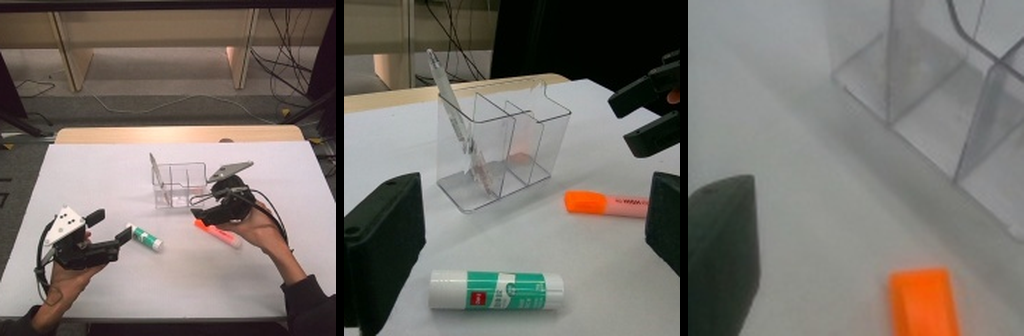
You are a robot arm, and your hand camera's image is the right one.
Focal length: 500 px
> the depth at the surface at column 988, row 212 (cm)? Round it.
22 cm
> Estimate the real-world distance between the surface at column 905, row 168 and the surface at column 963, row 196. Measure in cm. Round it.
3 cm
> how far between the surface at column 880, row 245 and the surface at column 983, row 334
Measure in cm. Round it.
5 cm
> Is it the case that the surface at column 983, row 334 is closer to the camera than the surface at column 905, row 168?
yes
